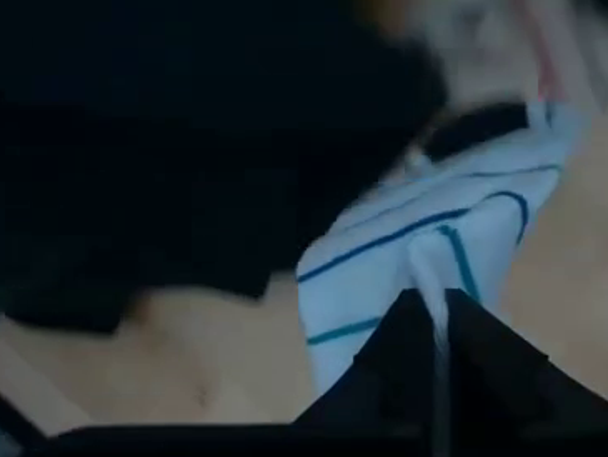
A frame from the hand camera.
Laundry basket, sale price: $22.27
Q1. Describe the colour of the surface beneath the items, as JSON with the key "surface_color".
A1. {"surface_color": "tan"}

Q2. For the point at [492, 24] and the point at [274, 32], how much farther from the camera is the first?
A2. That's about 6.0 centimetres.

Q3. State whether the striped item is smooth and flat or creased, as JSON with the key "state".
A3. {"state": "creased"}

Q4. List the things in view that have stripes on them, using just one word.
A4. Fabric

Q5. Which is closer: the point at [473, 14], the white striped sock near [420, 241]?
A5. Looks like the white striped sock near [420, 241].

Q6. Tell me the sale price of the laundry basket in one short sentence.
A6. The laundry basket's sale price is $22.27.

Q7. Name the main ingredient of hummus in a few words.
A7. Chickpeas, also called garbanzo beans

